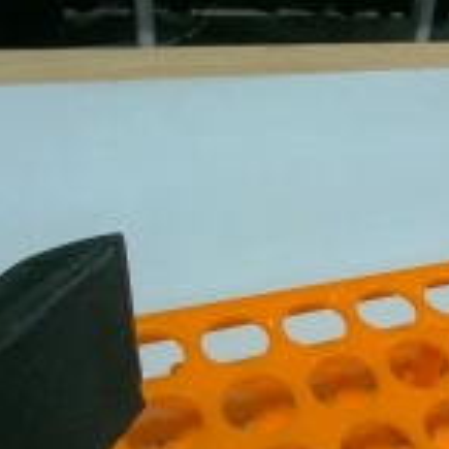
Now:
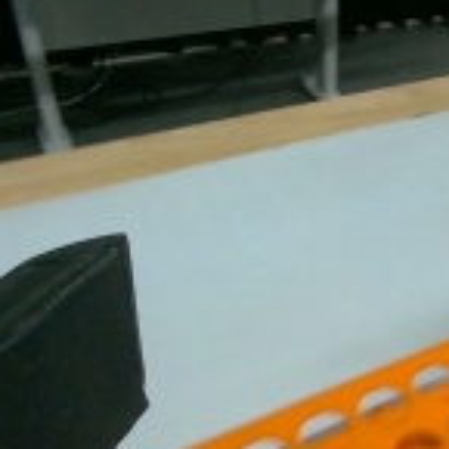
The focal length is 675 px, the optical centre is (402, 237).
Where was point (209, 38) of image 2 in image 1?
[305, 3]
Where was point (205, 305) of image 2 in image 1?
[353, 187]
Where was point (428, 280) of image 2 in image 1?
out of view
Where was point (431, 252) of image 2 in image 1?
out of view
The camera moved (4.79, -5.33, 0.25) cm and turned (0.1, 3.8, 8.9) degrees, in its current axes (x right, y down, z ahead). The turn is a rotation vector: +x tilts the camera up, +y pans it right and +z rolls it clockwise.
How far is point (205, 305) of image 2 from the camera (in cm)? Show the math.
In image 1: (353, 187)
Lens distortion: small
With the camera's turn undone = (353, 187) rotated by (-0.1, -3.8, -8.9) degrees = (301, 200)
Parallax in y = 200 − 305 = -105 px
Pixels from centre = 200 − 237 = -37 px
Depth = (focal length × move down − pixels from centre × move ahead) ÷ parallax = (675 × (-5.33) − (-37) × 0.25) ÷ (-105) = (-3597.75 − (-9.25)) ÷ (-105) = -3588.5 ÷ (-105) = 34.2 cm
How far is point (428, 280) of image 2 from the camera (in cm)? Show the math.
In image 1: out of view, so can't triangulate
Depth ≈ 36.6 cm
